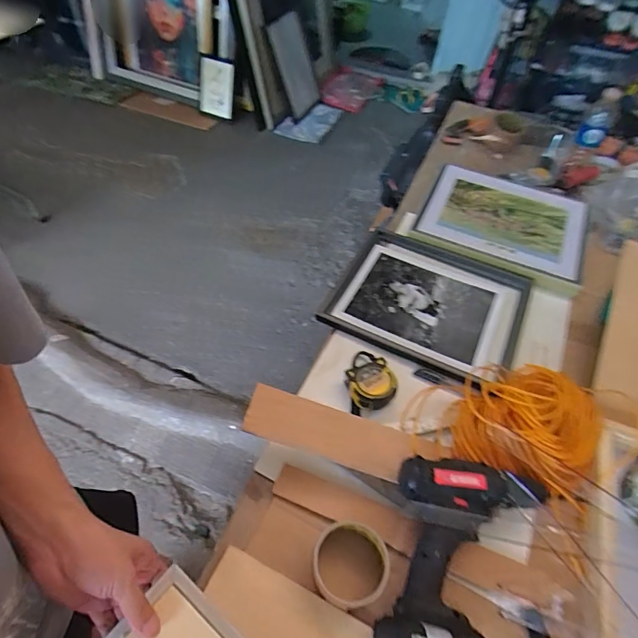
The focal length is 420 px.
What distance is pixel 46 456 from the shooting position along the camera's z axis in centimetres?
37.0

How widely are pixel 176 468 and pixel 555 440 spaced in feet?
3.76

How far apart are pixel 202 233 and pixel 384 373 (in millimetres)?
1641

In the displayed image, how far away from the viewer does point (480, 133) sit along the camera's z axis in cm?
111.3

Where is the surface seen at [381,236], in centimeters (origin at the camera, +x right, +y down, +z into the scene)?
(12.7, -16.8, 85.7)

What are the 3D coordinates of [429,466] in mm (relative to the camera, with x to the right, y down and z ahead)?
(132, 176, 504)

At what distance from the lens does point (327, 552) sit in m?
0.51

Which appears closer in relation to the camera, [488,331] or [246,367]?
[488,331]

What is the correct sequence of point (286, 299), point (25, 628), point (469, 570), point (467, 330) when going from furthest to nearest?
point (286, 299)
point (467, 330)
point (469, 570)
point (25, 628)

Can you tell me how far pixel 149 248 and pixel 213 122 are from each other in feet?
3.57

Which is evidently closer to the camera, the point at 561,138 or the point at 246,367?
the point at 561,138

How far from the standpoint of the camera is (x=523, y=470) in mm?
536

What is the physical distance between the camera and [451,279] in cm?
79.0

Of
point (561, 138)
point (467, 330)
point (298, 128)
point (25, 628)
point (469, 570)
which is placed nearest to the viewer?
point (25, 628)

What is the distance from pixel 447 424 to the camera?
0.61m

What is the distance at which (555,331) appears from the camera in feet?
2.33

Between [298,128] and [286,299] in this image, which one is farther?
[298,128]

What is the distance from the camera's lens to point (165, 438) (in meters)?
1.39

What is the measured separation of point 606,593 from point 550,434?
172 mm

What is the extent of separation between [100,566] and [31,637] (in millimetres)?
124

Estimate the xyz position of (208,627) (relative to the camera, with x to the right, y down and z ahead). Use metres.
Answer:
(-0.104, 0.292, 0.398)

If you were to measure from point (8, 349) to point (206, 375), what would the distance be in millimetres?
1240

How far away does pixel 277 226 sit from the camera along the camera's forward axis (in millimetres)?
2016
